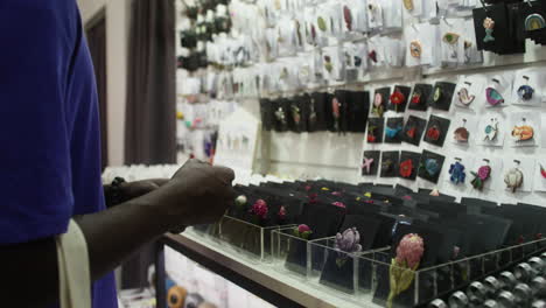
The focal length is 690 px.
Please work out how wide the fabric flower located at [410, 251] is. (Unit: cm)
Answer: About 3.1 cm across.
how far away is the fabric flower located at [410, 251] from the camera in this shot
(Unit: cm)
Answer: Maybe 84.7 cm.
